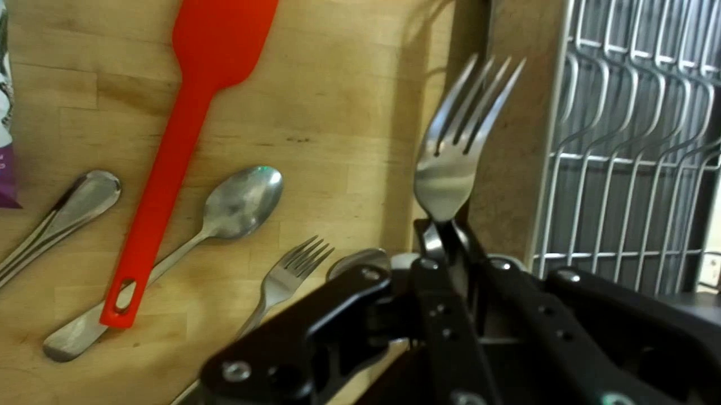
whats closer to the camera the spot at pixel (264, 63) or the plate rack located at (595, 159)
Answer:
the spot at pixel (264, 63)
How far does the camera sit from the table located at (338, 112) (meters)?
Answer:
0.320 meters
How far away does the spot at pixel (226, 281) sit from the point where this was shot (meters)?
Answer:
0.312 meters
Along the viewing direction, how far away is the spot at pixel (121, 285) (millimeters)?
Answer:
276 millimeters
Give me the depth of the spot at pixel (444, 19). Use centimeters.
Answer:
33.6 centimeters
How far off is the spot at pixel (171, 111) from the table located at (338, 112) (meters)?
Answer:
0.118 meters
